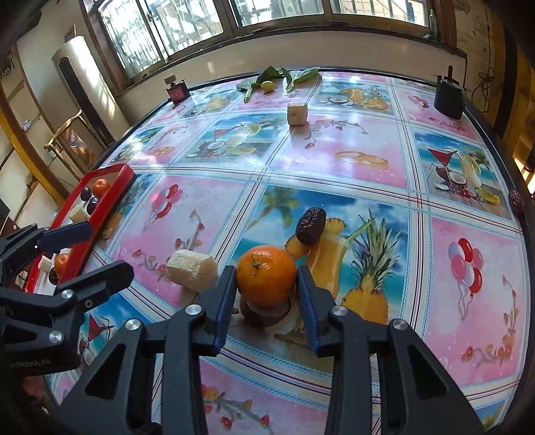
(1) If the arm slides the orange seen at (266, 274) to the left in the image, does that move it toward or away from the worktop seen at (351, 160)?
Solution: Away from.
(2) If crop_x is updated from the worktop seen at (351, 160)'s center x to the orange seen at (266, 274)'s center x, does the crop move toward the right or left?
Solution: Left.
(3) If an ultrasonic sensor beside the lens pinged both, which echo would return last: the orange seen at (266, 274) or the worktop seen at (351, 160)?
Solution: The worktop.
